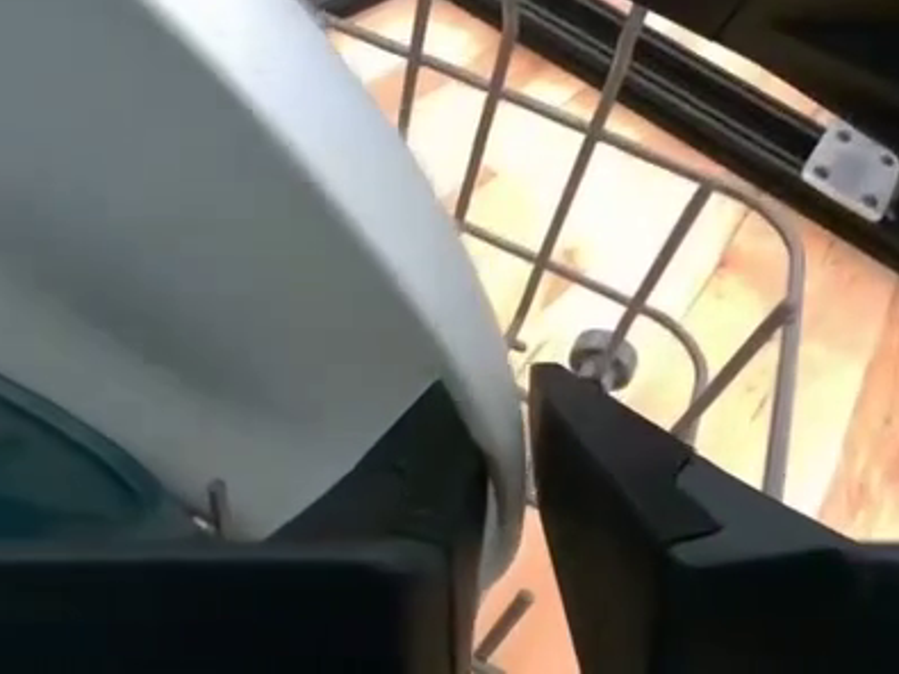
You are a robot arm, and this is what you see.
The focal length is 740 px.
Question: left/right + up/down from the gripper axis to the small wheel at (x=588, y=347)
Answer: Right 0.051 meters, then down 0.079 meters.

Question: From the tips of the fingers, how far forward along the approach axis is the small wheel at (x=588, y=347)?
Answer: 0.183 meters.

